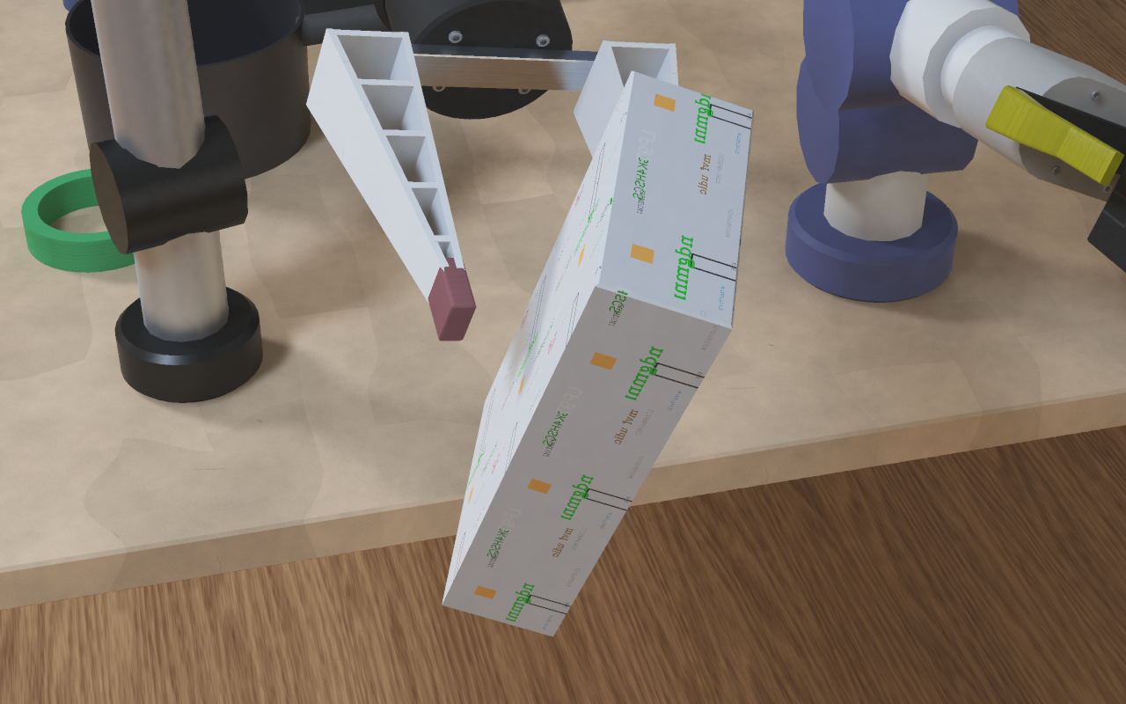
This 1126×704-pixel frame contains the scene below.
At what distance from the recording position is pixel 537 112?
4.642ft

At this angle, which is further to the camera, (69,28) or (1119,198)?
(69,28)

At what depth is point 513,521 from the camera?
1.952ft

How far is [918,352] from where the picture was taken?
1.16 metres

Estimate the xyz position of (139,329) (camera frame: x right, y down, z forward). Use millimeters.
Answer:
(-255, -14, 1115)

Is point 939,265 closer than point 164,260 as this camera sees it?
No

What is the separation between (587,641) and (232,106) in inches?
29.39

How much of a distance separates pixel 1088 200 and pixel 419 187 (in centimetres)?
81.6

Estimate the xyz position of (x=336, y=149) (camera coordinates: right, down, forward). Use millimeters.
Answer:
(-80, -72, 654)

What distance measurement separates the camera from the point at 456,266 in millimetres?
604

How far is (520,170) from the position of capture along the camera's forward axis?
1.34 metres

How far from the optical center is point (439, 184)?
2.035ft

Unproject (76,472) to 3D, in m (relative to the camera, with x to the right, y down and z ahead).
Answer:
(-0.278, 0.069, 1.060)

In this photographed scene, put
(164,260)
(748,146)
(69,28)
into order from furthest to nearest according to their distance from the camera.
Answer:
(69,28)
(164,260)
(748,146)

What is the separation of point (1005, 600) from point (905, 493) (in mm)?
185

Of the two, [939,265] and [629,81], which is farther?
[939,265]

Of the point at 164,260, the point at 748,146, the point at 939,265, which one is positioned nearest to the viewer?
the point at 748,146

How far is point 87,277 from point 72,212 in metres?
0.09

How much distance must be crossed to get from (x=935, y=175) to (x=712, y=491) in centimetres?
37.3

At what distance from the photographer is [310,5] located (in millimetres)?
1538

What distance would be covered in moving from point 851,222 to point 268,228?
15.61 inches

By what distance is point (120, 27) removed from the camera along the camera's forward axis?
99.5 centimetres

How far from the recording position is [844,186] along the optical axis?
1.19 m
